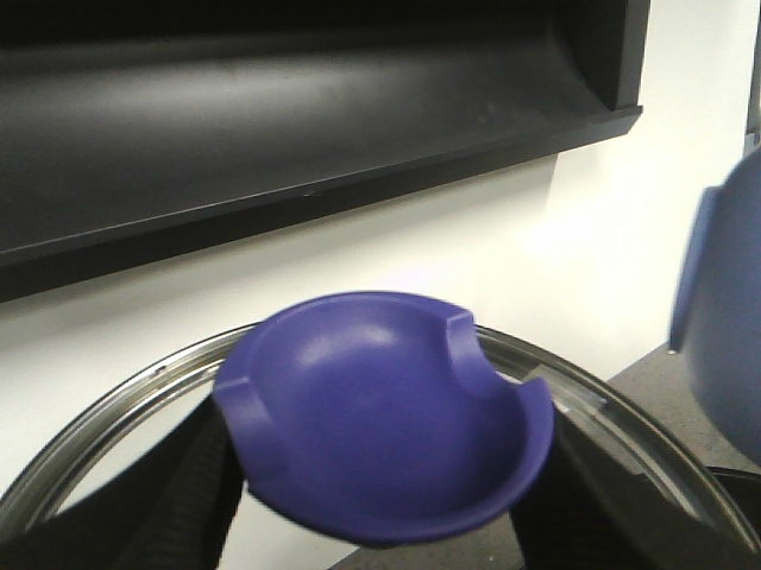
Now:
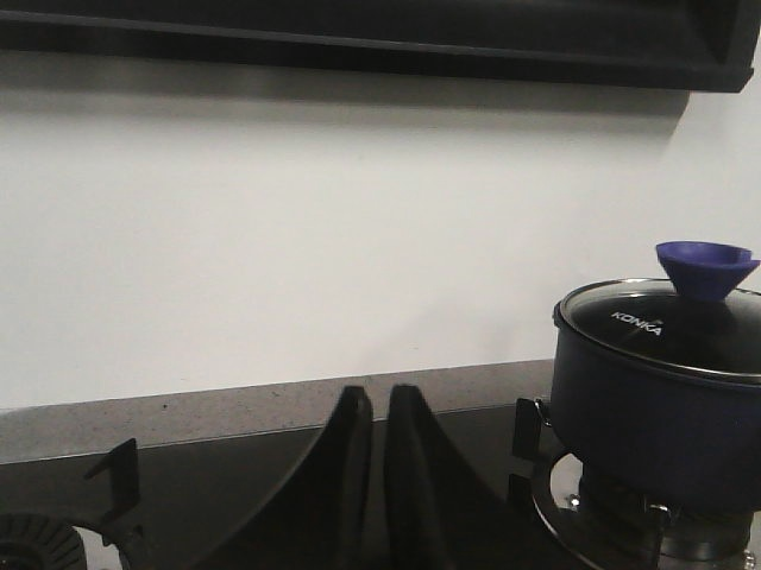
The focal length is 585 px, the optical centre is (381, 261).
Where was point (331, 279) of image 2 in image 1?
hidden
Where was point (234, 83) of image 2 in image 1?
out of view
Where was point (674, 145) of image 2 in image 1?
[554, 193]
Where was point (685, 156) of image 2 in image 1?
[565, 202]
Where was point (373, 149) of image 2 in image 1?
[201, 322]
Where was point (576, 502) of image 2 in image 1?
out of view
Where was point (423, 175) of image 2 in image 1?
hidden
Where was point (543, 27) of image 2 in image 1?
[412, 107]
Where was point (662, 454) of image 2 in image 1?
out of view
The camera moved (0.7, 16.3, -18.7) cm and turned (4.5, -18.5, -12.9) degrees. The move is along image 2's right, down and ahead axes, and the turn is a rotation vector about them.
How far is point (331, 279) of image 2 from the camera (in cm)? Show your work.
In image 1: hidden, so can't triangulate
Depth ~ 58.5 cm
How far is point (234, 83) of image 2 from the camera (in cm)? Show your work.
In image 1: out of view, so can't triangulate
Depth ~ 51.1 cm
